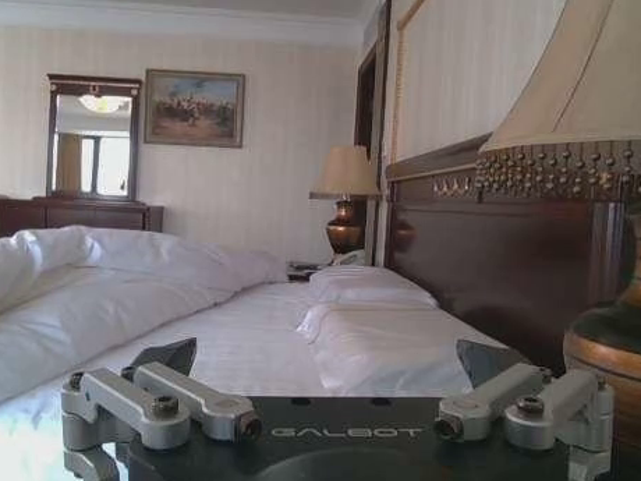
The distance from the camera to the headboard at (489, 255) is 1.537 metres.
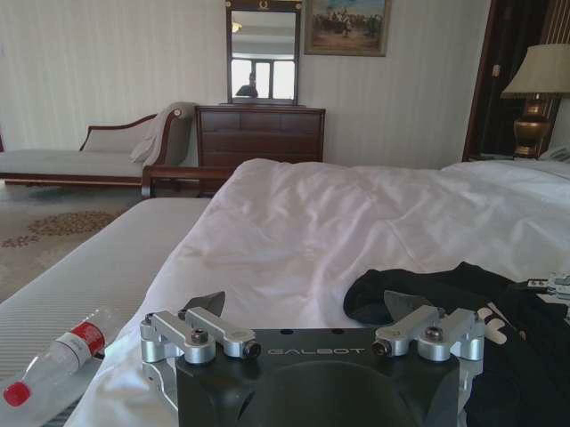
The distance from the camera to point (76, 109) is 3.497 metres.
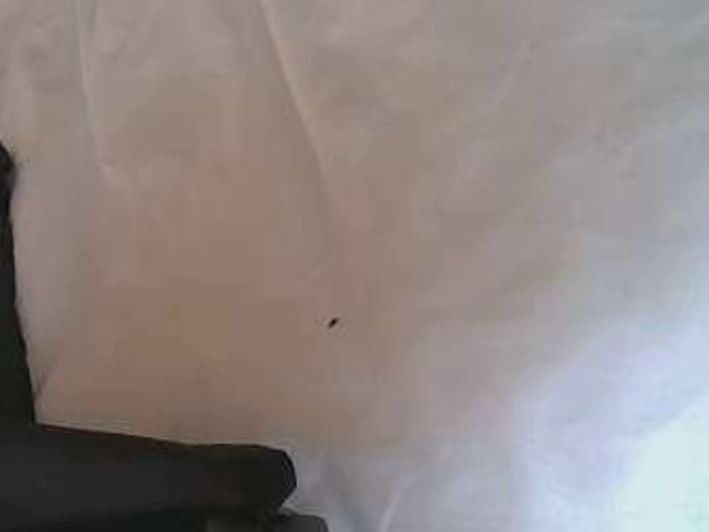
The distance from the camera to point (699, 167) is 0.217 metres.
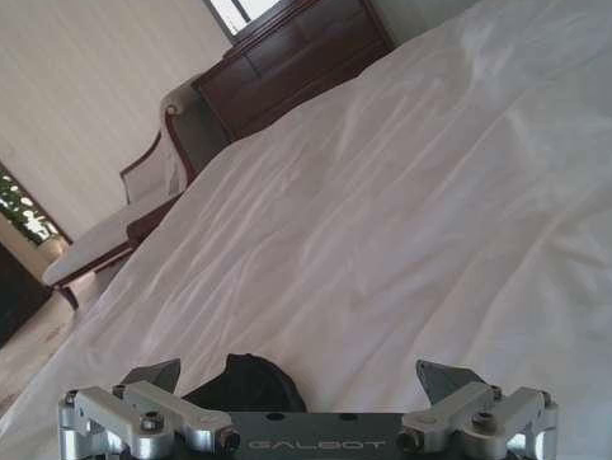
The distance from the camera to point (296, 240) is 0.701 metres.
